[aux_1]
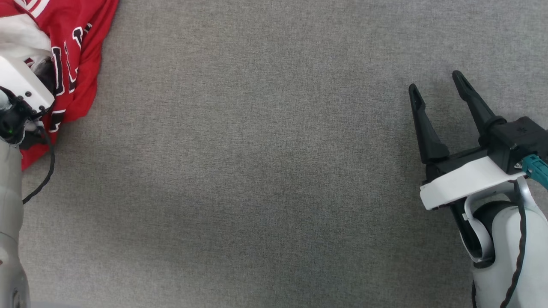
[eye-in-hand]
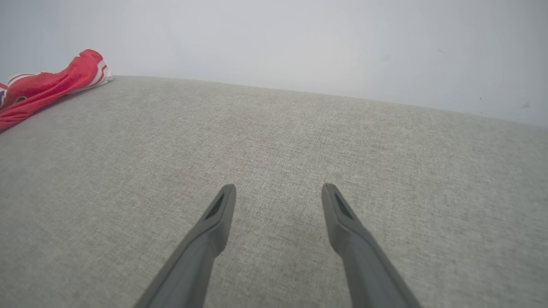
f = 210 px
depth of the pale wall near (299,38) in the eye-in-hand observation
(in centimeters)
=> 37.9 cm.
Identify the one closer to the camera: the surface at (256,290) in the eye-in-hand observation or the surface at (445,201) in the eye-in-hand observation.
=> The surface at (256,290) in the eye-in-hand observation.
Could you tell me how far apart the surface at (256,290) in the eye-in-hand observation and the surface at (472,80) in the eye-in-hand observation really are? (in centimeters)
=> 42.8 cm.
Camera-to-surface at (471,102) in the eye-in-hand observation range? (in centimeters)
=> 34.3 cm.
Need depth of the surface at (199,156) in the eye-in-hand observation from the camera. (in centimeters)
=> 17.3 cm.
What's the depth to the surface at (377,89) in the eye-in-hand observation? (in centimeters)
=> 38.7 cm.
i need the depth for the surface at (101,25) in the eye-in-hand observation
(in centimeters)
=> 52.7 cm.
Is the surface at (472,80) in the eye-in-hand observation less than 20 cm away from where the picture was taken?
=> No.
